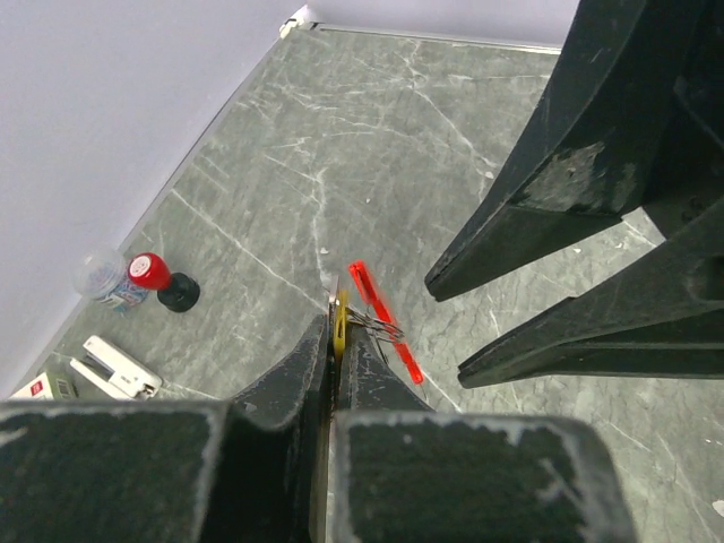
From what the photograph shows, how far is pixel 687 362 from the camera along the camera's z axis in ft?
0.411

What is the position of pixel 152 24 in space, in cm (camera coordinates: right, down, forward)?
(-24.9, -29.8, 52.2)

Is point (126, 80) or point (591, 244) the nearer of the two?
point (591, 244)

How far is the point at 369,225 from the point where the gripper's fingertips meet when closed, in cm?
33.9

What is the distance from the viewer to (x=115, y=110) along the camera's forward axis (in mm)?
520

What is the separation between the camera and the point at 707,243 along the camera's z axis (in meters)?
0.083

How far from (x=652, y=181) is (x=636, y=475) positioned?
0.912ft

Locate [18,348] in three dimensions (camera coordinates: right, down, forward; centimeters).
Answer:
(-39.8, 8.7, 51.0)

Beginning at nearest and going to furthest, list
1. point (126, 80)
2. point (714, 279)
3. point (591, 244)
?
point (714, 279)
point (591, 244)
point (126, 80)

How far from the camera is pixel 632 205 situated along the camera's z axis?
0.145 metres

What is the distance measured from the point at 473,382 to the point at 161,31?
58.6 centimetres

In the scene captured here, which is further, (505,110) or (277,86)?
(277,86)

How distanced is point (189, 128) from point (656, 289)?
0.644 metres

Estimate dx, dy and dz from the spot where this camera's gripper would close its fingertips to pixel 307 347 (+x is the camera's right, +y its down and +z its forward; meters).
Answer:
(-0.015, 0.000, -0.039)

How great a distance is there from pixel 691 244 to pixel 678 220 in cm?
5.9

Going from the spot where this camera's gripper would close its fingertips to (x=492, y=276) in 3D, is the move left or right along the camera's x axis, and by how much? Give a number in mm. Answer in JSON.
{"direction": "right", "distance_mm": 45}

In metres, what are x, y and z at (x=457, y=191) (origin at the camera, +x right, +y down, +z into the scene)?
(0.103, -0.088, 0.473)

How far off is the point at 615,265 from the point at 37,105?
0.584 meters

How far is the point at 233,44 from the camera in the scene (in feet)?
2.092

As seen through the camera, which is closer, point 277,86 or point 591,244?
point 591,244

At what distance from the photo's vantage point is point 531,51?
542 mm

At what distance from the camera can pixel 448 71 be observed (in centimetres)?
56.0

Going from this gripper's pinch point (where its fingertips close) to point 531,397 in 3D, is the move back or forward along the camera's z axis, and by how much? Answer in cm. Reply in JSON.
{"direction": "forward", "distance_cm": 21.3}

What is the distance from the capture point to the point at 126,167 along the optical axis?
557mm

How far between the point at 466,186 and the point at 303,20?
445 mm

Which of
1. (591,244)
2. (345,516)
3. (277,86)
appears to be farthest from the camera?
(277,86)

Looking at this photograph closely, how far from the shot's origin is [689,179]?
0.121 meters
